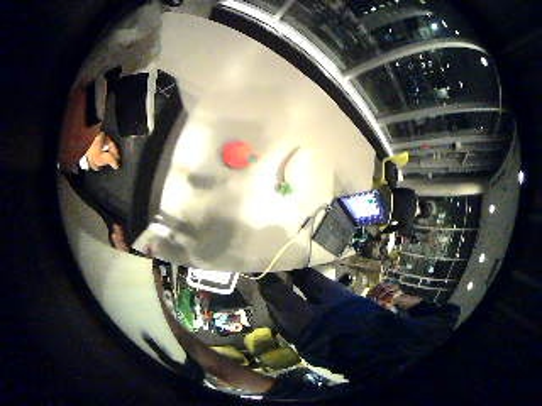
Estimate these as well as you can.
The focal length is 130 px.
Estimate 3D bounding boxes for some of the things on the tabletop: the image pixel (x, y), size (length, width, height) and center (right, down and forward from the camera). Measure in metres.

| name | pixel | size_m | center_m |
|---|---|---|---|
| red tomato | [237, 154] | [0.084, 0.076, 0.068] | [-0.102, -0.139, 0.355] |

